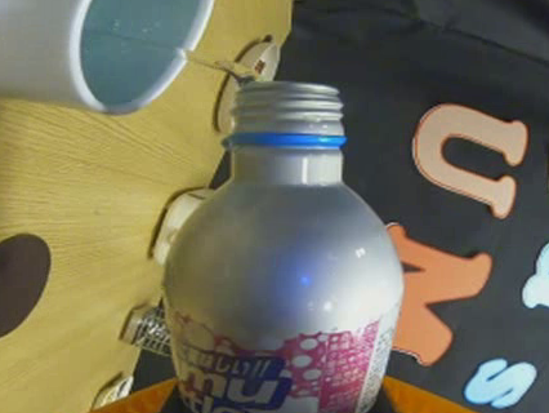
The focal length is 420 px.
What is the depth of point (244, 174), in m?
0.104
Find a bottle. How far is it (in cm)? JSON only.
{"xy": [281, 269], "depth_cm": 9.2}
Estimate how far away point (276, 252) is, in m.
0.093
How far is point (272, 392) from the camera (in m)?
0.098
